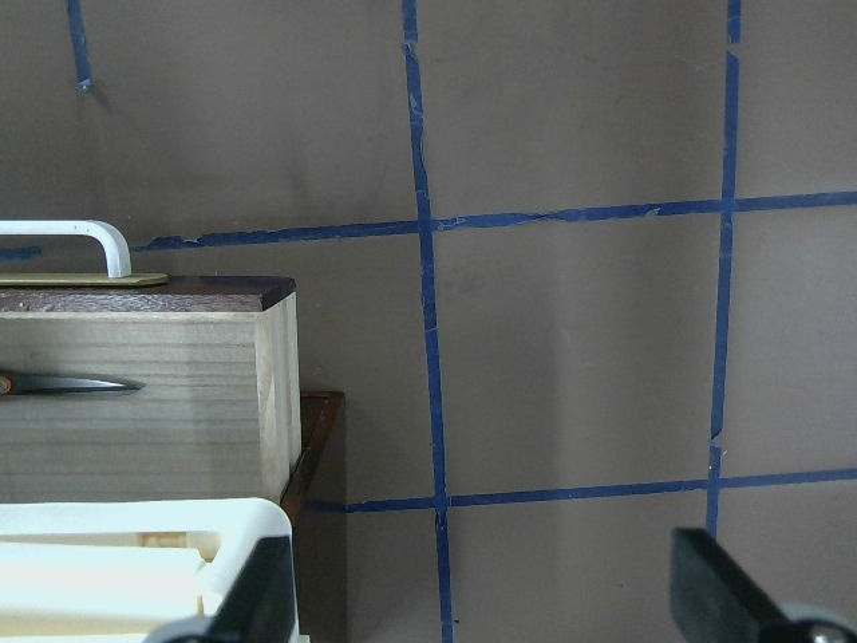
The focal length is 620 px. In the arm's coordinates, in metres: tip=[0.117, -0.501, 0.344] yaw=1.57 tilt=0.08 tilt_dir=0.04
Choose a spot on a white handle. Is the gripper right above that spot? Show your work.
White handle: pixel (111, 240)
Where the gripper would land: (445, 319)
Error right in the picture ≈ -0.181 m
Error up in the picture ≈ 0.073 m
Picture right, in the arm's axes = (cos(yaw), sin(yaw)) = (cos(1.57), sin(1.57)) = (0.001, 1.000)
Picture up, in the arm's axes = (-sin(yaw), cos(yaw)) = (-1.000, 0.001)
Move = error right × picture right + error up × picture up = -0.181 × (0.001, 1.000) + 0.073 × (-1.000, 0.001) = (-0.073, -0.181) m
Goal = tip + move = (0.117, -0.501) + (-0.073, -0.181) = (0.044, -0.682) m
Length of the move = √((-0.073)² + (-0.181)²) = 0.195 m
Lined up (within 0.02 m)? 0.195 ≥ 0.02, so no
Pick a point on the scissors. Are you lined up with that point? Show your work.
Scissors: pixel (14, 382)
Where the gripper would land: (445, 319)
Error right in the picture ≈ -0.269 m
Error up in the picture ≈ -0.014 m
Picture right, in the arm's axes = (cos(yaw), sin(yaw)) = (cos(1.57), sin(1.57)) = (0.001, 1.000)
Picture up, in the arm's axes = (-sin(yaw), cos(yaw)) = (-1.000, 0.001)
Move = error right × picture right + error up × picture up = -0.269 × (0.001, 1.000) + (-0.014) × (-1.000, 0.001) = (0.014, -0.269) m
Goal = tip + move = (0.117, -0.501) + (0.014, -0.269) = (0.131, -0.770) m
Length of the move = √(0.014² + (-0.269)²) = 0.269 m
Lined up (within 0.02 m)? 0.269 ≥ 0.02, so no
